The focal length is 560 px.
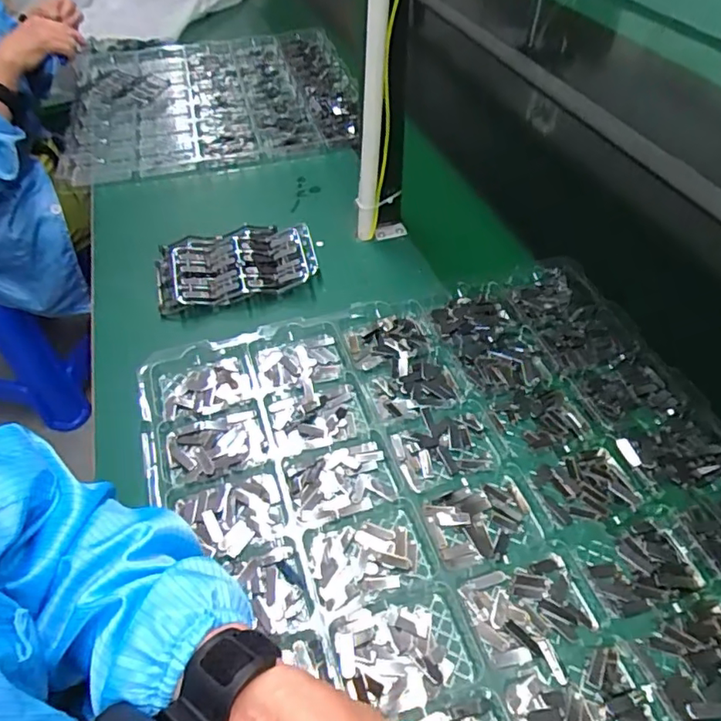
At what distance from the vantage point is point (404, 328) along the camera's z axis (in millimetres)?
590

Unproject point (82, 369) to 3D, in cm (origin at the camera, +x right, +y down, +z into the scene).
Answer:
(-72.7, 2.3, 145.9)

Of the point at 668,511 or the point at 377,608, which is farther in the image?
the point at 668,511

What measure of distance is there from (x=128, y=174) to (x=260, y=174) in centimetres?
19.3

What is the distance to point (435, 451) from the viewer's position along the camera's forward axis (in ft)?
1.605

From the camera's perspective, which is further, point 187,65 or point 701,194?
point 187,65

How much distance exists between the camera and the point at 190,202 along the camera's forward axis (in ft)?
2.638

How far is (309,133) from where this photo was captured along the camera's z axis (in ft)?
2.941

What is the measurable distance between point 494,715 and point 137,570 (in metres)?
0.242

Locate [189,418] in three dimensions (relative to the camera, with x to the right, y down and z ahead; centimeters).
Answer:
(-16.0, 5.4, 52.0)

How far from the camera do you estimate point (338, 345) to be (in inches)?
22.81

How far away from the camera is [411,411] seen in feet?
1.706

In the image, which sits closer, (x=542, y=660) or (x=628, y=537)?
(x=542, y=660)

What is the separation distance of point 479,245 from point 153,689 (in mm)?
696

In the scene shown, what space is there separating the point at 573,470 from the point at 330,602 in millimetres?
230

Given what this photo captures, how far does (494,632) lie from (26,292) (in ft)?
3.840

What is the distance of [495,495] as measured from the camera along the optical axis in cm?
46.0

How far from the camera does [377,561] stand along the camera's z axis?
16.73 inches

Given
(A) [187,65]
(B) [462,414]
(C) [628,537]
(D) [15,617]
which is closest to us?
(D) [15,617]

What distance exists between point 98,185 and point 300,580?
25.90 inches

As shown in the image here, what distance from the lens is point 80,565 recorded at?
12.63 inches

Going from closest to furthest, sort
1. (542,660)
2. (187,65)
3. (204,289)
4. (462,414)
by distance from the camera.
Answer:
(542,660), (462,414), (204,289), (187,65)

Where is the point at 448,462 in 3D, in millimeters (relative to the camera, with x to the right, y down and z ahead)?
(76, 88, 482)
